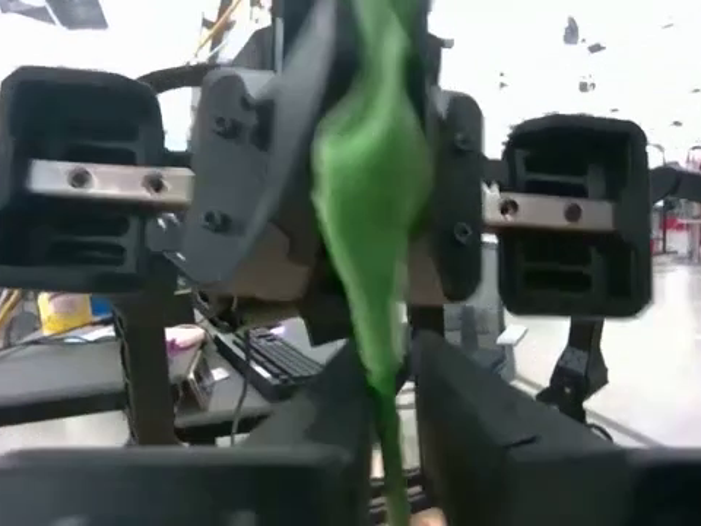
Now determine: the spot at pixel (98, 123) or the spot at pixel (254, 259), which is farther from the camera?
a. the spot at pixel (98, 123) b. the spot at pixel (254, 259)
a.
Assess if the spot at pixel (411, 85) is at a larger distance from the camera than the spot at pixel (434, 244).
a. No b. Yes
a.
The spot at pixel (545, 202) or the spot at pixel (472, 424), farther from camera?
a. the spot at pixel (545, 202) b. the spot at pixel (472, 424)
a.
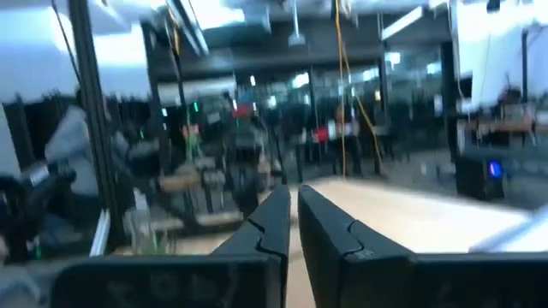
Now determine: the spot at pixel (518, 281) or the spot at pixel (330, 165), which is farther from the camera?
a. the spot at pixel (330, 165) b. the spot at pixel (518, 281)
a.
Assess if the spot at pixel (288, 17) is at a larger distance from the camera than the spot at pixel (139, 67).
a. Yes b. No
a.
